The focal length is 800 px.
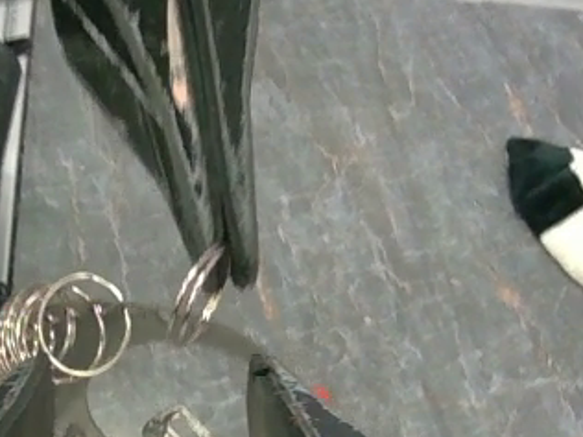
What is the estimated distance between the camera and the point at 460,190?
1.977ft

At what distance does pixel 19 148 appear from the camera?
52.4cm

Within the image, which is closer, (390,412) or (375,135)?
(390,412)

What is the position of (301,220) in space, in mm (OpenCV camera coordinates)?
(5, 2, 556)

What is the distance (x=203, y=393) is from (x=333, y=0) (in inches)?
13.61

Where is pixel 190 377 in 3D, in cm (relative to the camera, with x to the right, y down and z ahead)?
(-6.2, 9.7, 47.9)

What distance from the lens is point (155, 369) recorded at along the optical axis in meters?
0.476

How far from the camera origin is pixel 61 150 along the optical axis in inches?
20.98

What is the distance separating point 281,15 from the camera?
641 millimetres

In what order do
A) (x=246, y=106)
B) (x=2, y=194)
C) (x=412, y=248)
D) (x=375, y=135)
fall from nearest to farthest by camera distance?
(x=246, y=106) < (x=2, y=194) < (x=412, y=248) < (x=375, y=135)

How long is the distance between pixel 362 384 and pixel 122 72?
37.1 cm

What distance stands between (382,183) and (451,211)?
0.052 meters

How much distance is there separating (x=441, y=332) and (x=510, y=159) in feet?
0.509

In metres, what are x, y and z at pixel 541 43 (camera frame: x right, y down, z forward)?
(0.197, -0.139, 0.696)

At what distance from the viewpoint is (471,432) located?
0.512m

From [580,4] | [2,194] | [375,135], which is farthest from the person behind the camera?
[580,4]

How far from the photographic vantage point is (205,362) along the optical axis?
1.594 feet

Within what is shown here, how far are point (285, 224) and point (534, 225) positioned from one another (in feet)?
0.587

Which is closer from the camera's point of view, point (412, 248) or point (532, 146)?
point (412, 248)

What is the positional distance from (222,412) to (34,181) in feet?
0.646

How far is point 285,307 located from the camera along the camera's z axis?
1.707 feet

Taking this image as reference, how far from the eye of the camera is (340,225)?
562 millimetres

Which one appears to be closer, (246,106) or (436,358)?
(246,106)
